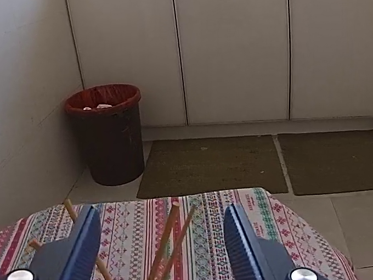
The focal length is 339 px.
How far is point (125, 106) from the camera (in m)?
1.06
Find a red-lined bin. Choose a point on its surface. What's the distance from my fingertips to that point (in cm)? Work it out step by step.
Where the fingertips would meet: pixel (165, 223), depth ≈ 12.9 cm
Red-lined bin: pixel (105, 132), depth ≈ 108.3 cm
Ahead = object depth − fingertip depth = 108.3 − 12.9 = 95.4 cm
Right of the fingertips ≈ -18.7 cm
Down from the fingertips ≈ -2.7 cm
Total distance = √(ahead² + right² + down²) = √(95.4² + (-18.7)² + (-2.7)²) = 97.3 cm
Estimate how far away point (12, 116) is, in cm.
84.0
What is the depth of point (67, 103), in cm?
113.8
